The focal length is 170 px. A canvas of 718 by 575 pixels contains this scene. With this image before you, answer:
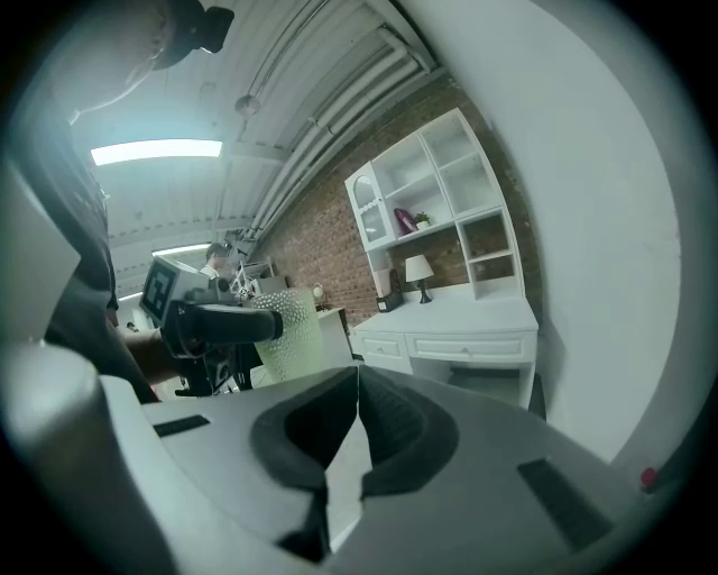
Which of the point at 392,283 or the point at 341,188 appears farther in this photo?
the point at 341,188

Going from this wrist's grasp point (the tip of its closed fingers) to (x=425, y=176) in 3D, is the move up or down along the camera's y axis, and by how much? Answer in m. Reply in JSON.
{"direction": "up", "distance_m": 0.716}

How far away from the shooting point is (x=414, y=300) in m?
1.397

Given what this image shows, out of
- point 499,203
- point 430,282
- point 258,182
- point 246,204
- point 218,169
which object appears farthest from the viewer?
point 246,204

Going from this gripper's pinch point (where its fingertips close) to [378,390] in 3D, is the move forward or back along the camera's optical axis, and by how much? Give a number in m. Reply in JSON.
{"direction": "back", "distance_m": 0.022}

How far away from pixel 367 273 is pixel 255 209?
2797 mm

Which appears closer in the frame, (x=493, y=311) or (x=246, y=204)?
(x=493, y=311)

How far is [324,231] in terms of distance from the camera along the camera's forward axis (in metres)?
2.104

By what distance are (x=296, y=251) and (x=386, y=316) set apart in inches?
80.41

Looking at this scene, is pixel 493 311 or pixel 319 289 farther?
pixel 319 289

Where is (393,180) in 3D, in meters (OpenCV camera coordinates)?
(0.284, -0.872, 1.276)

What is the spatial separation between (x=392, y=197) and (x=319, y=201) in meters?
1.267

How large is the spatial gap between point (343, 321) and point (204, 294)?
2.100 meters

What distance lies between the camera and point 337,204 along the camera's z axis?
1.864 metres

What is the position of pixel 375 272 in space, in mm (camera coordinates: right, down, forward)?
(125, -95, 1320)

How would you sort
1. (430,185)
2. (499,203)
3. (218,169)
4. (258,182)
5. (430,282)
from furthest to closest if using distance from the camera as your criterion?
(258,182) > (218,169) > (430,282) > (430,185) > (499,203)

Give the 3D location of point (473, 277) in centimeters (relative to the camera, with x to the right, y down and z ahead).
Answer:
(69.9, -3.9, 91.9)

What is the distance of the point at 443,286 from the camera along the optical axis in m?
1.287

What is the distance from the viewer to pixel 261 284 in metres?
2.726

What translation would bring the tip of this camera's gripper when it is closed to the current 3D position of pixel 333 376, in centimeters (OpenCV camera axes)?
(-0.8, 0.1, -1.5)

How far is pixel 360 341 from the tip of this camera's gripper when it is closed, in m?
1.059

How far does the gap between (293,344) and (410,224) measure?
1183mm

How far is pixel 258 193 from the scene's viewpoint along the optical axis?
8.114ft

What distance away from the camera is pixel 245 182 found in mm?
2060

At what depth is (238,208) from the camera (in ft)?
8.675

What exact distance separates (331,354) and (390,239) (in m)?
1.561

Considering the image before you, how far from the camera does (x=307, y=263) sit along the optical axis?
2.515m
